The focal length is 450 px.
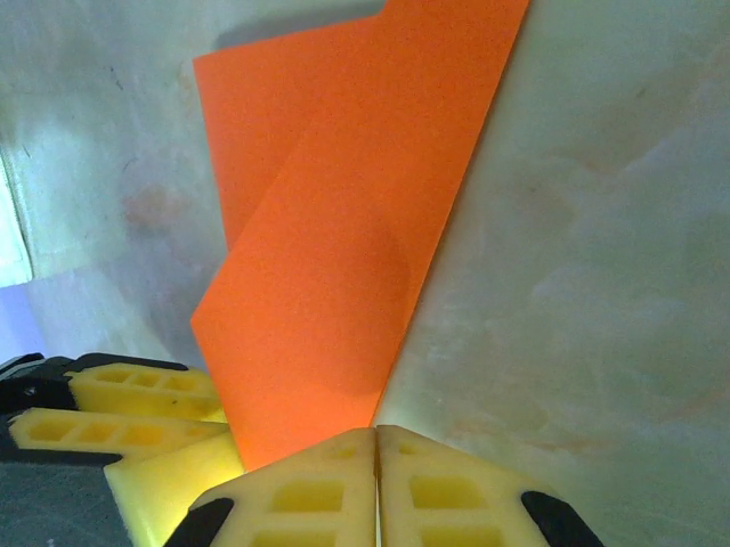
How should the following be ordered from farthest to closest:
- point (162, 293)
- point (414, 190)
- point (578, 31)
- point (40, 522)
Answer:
point (162, 293) → point (40, 522) → point (414, 190) → point (578, 31)

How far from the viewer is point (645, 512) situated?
0.229ft

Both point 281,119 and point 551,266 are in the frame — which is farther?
point 281,119

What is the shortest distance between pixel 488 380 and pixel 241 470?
0.297 feet

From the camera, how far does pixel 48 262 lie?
1.180ft

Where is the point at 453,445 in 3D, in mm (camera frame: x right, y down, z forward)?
(18, 37, 95)

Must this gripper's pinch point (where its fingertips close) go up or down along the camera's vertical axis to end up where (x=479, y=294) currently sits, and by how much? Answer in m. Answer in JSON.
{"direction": "up", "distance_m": 0.033}

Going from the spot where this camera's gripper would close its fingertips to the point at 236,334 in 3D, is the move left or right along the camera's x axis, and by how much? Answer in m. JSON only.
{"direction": "left", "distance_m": 0.039}

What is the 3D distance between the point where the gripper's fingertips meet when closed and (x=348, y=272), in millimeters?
37

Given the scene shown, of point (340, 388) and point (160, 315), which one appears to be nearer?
point (340, 388)

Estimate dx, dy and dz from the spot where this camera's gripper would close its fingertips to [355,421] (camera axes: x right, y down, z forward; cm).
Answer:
(-0.5, 0.1, 1.9)

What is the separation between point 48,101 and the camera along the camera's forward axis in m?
0.224

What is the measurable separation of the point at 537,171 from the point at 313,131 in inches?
1.79

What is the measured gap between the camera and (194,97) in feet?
0.411

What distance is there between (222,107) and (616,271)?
0.319 feet

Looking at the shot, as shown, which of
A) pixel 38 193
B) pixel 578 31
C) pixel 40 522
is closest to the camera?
pixel 578 31

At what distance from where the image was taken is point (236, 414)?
131 mm

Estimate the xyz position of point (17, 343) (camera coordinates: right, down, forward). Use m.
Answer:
(-0.467, 0.092, 0.585)

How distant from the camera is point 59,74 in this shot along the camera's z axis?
0.199 m

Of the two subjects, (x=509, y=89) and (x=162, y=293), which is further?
(x=162, y=293)

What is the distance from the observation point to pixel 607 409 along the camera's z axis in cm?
6.9

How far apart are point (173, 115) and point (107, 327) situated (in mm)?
199

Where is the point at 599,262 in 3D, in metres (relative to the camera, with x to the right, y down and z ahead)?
(0.033, -0.002, 0.063)

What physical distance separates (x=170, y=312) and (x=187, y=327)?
1.6 centimetres

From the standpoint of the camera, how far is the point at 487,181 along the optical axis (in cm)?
7.2

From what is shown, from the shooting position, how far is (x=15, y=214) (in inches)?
15.14

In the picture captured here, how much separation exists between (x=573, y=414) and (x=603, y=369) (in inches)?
0.42
